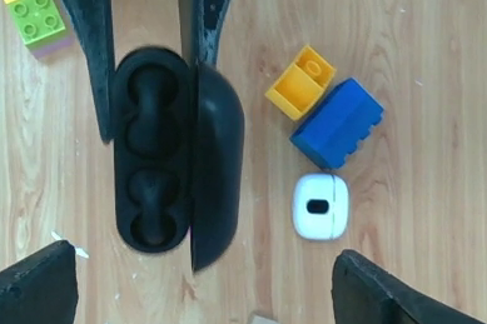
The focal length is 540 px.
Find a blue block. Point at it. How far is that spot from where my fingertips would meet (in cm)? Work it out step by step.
Where the fingertips would meet: at (203, 257), depth: about 14.9 cm
Blue block: at (331, 131), depth: about 42.4 cm
Ahead = object depth - fingertip depth = 42.4 - 14.9 = 27.5 cm
Right of the fingertips: about 9.0 cm
Down from the fingertips: about -6.5 cm
Distance = sqrt(ahead^2 + right^2 + down^2) = sqrt(27.5^2 + 9.0^2 + (-6.5)^2) = 29.7 cm
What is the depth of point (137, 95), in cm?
15.7
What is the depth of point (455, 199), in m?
0.475
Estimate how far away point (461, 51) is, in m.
0.476
